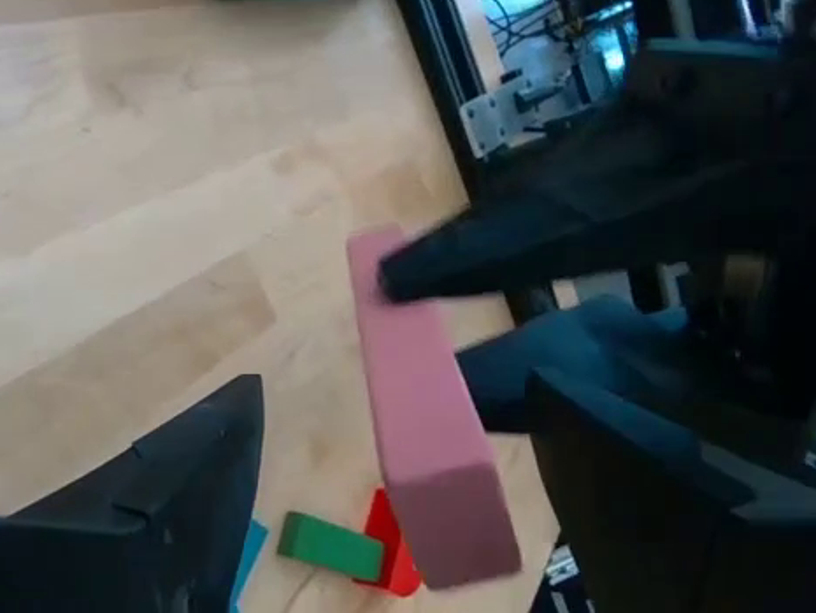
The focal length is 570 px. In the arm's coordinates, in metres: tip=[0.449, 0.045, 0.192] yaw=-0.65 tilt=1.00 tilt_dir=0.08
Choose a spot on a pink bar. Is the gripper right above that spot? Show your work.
Pink bar: at (436, 452)
Going straight down, the gripper lands at: (3, 422)
Error right in the picture ≈ -0.025 m (measured parallel to the ground, though from here the point appears right of the landing spot)
Error up in the picture ≈ -0.009 m
Picture right, in the arm's axes = (cos(yaw), sin(yaw)) = (cos(-0.65), sin(-0.65)) = (0.796, -0.605)
Picture up, in the arm's axes = (-sin(yaw), cos(yaw)) = (0.605, 0.796)
Move = error right * picture right + error up * picture up = -0.025 * (0.796, -0.605) + (-0.009) * (0.605, 0.796) = (-0.025, 0.008) m
Target = tip + move = (0.449, 0.045) + (-0.025, 0.008) = (0.424, 0.053) m
Distance to move = sqrt((-0.025)^2 + 0.008^2) = 0.026 m
Lined up (within 0.02 m)? 0.026 >= 0.02, so no
